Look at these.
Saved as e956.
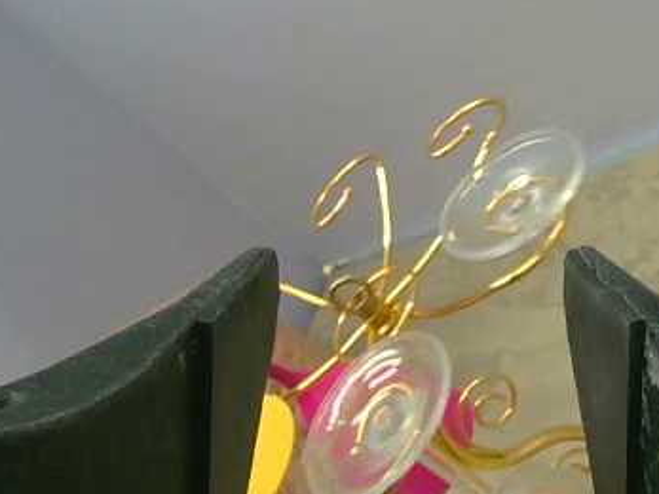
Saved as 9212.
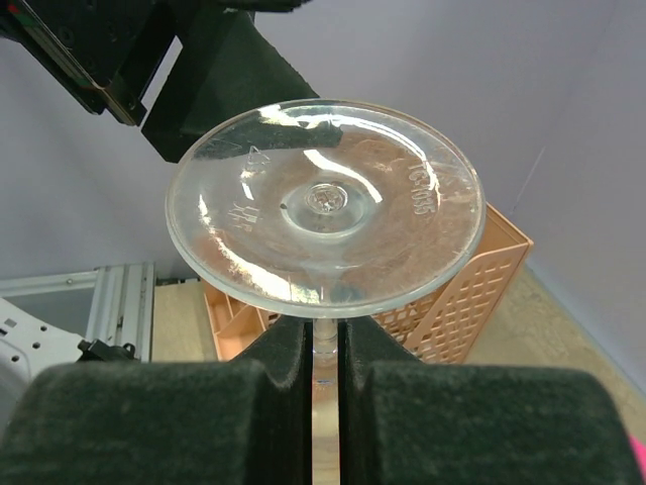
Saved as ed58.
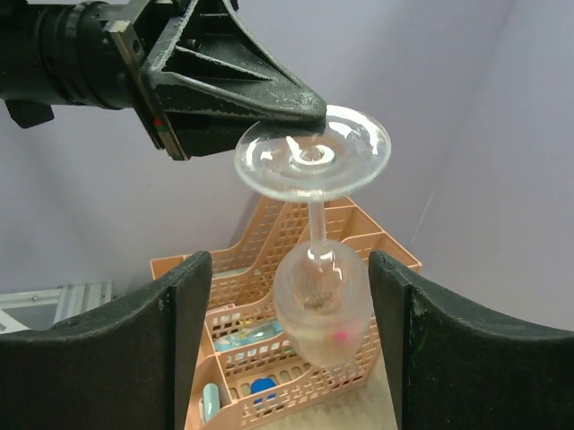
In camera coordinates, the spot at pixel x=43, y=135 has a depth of 538mm.
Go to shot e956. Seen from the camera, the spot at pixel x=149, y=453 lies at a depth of 86mm.
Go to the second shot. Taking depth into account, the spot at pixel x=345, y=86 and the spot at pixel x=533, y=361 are 524mm apart.
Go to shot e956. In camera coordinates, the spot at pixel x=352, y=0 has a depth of 810mm.
